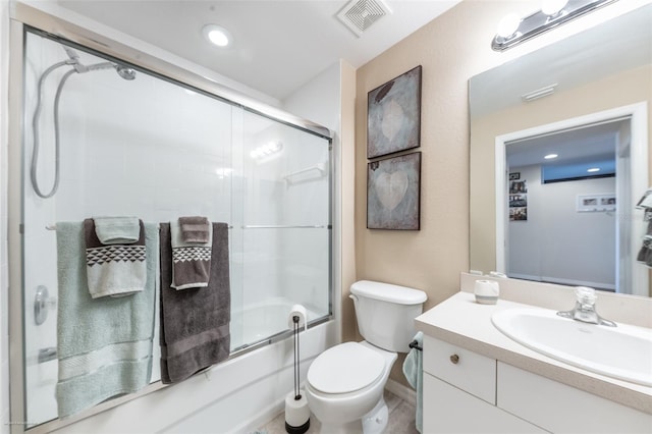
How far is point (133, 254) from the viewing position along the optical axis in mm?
916

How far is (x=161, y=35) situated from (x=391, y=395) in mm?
2794

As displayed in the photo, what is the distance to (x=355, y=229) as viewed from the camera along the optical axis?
186cm

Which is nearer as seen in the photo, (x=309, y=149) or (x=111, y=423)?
(x=111, y=423)

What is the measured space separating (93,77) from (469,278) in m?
2.23

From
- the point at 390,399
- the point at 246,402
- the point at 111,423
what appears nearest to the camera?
the point at 111,423

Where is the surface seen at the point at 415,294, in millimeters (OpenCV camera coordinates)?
(522, 457, 1388)

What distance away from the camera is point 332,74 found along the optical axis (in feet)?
5.95

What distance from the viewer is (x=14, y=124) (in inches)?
31.8

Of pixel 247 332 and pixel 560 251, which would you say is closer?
pixel 560 251

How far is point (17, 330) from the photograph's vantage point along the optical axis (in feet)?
2.60

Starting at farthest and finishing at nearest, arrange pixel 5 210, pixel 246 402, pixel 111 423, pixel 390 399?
1. pixel 390 399
2. pixel 246 402
3. pixel 111 423
4. pixel 5 210

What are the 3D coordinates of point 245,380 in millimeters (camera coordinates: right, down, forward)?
(-442, 893, 1293)

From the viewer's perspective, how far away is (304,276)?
6.33 feet

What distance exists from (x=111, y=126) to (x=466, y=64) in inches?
79.9

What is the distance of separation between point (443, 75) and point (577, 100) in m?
0.63

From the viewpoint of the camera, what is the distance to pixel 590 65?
0.95 meters

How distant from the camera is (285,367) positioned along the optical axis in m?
1.48

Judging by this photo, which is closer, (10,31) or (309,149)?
(10,31)

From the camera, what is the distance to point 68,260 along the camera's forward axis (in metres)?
0.83

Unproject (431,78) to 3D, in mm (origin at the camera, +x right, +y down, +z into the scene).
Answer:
(638, -835, 1433)

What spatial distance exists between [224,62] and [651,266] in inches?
99.0

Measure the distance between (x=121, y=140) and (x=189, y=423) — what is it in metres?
1.56
